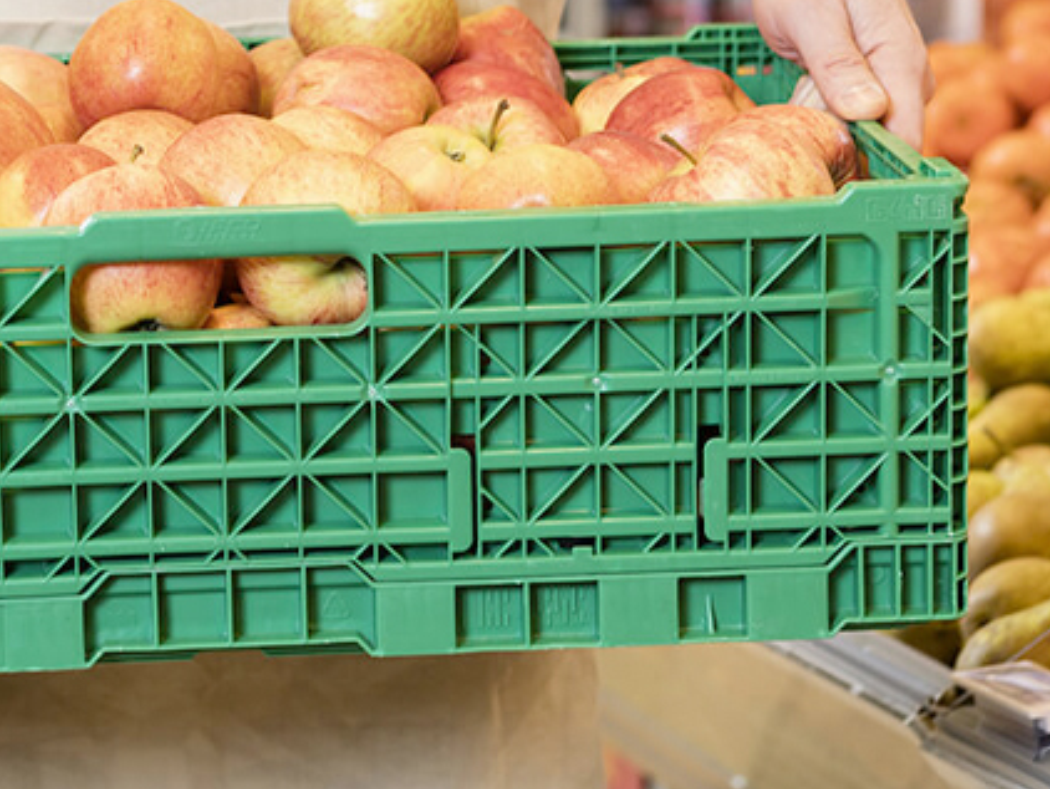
Weighing the green plastic crate seen at (x=225, y=451) against the apple seen at (x=157, y=63) for camera distance, the nearer is the green plastic crate.
